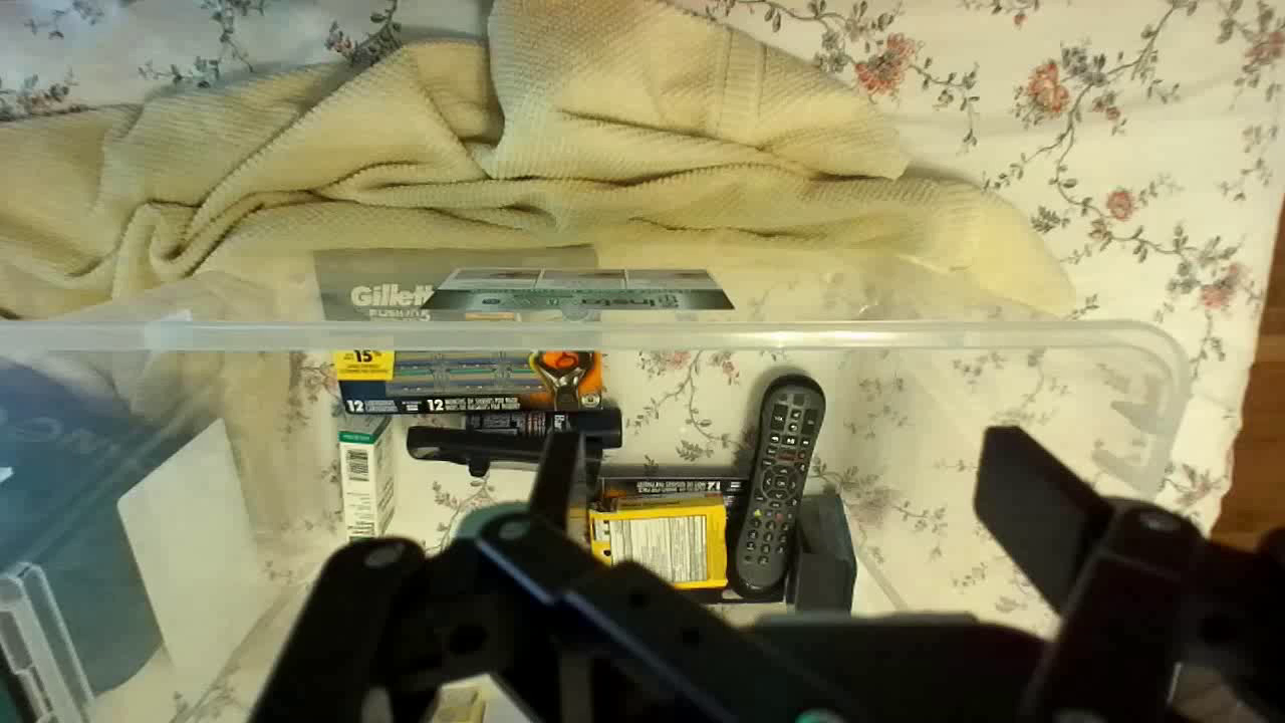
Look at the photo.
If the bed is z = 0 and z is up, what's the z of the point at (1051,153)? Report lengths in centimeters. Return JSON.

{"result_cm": 0.0}

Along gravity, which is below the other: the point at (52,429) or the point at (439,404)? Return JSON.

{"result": "point at (439,404)"}

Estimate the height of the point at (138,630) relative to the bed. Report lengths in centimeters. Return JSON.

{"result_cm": 18.6}

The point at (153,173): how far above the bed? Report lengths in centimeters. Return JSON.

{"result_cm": 2.1}

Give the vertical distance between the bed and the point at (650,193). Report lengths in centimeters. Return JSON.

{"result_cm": 3.5}

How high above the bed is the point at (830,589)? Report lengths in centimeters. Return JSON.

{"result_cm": 7.4}

